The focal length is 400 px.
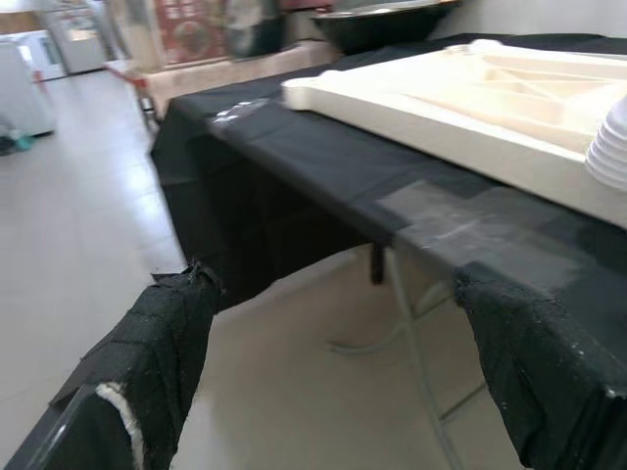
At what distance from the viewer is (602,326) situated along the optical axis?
200 millimetres

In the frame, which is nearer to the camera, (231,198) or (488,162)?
(488,162)

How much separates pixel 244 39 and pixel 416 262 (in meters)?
1.074

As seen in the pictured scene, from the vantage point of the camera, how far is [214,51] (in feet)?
3.751

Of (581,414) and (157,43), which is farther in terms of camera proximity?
(157,43)

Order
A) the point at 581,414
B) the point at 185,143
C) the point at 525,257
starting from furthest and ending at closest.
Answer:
the point at 185,143, the point at 525,257, the point at 581,414

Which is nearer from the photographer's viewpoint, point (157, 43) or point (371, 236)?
point (371, 236)

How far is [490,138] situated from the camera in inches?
13.91

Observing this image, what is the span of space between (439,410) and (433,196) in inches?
30.33

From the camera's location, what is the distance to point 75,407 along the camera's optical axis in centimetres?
5.5

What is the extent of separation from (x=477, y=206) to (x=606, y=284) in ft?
0.353

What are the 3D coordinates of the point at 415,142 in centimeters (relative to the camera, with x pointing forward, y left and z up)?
(42.5, -10.4, 9.6)

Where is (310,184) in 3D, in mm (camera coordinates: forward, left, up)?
(384, 9, 46)

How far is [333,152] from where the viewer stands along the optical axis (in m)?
0.437

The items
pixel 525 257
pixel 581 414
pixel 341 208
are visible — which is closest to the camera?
pixel 581 414

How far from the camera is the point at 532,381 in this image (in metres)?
0.074

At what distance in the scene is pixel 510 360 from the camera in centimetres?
8.0

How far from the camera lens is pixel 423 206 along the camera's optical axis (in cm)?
31.9

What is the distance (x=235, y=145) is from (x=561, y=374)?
51.2 centimetres

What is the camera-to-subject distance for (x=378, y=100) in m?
0.478

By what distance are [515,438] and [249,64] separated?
4.064 feet

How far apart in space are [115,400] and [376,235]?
0.269 metres

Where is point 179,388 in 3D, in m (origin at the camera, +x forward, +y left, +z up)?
(0.078, 0.027, -0.031)
